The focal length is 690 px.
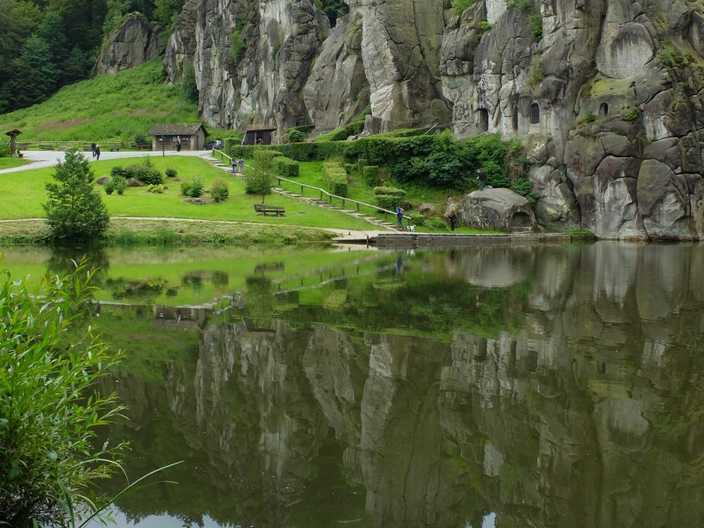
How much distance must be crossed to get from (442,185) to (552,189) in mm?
7009

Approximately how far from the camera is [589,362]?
34.2ft

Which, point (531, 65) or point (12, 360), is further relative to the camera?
point (531, 65)

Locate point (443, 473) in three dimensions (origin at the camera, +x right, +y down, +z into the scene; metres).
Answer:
(0.87, 1.99, 6.64)

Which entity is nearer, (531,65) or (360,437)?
(360,437)

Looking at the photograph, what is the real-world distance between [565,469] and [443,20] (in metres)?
50.9

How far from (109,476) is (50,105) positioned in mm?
82623

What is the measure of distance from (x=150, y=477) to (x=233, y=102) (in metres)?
64.1

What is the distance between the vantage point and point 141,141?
63204mm

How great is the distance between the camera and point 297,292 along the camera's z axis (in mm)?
18149

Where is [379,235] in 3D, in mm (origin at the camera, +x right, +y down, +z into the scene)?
(1438, -1482, 35914)

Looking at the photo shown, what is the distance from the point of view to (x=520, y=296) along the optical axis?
56.7 ft

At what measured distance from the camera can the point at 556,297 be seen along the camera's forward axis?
1733 cm

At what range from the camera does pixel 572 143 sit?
41.0 m

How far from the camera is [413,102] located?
169 ft

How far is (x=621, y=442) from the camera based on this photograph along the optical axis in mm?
7182

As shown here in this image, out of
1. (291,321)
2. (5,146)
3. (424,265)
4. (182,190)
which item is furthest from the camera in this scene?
(5,146)

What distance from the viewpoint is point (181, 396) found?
8.78 meters

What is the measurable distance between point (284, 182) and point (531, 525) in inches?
1664

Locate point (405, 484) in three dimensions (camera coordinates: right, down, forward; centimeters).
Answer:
(49, 205, 651)

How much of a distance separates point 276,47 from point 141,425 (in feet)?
193

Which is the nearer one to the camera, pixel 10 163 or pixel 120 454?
pixel 120 454

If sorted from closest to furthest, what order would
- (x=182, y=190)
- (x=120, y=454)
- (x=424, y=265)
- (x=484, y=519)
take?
(x=484, y=519) → (x=120, y=454) → (x=424, y=265) → (x=182, y=190)
